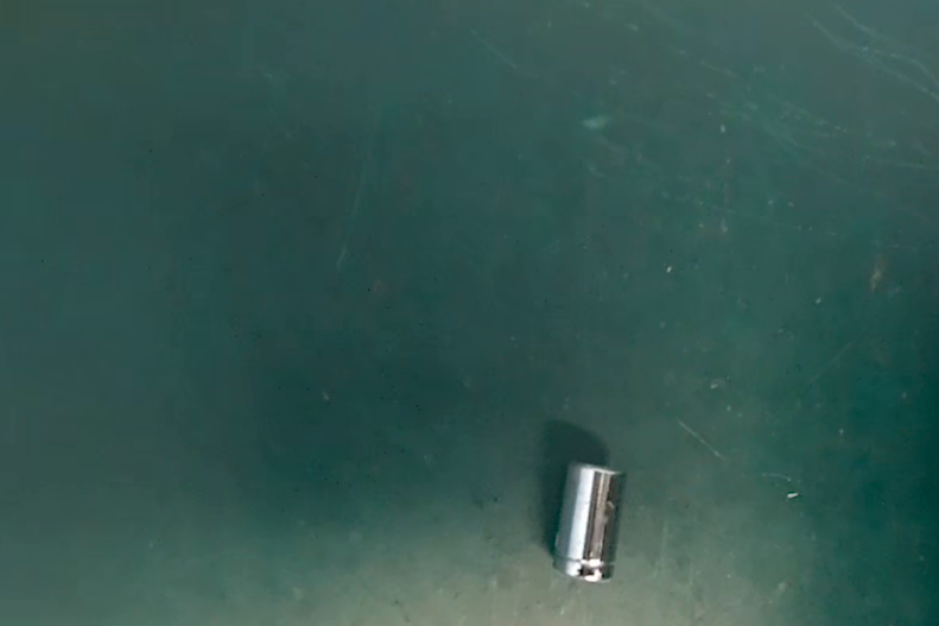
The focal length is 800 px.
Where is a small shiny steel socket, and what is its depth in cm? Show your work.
Position in the image: (590, 485)
Edges: (582, 579), (593, 465)
Span in the image = sqrt((593 - 582)^2 + (579 - 465)^2) = 115 px
Actual span: about 2.1 cm
Depth = focal length * actual span / span in the image = 800 * 2.1 / 115 = 14.6 cm
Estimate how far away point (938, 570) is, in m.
0.182
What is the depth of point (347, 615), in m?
0.154
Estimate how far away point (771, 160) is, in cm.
16.7
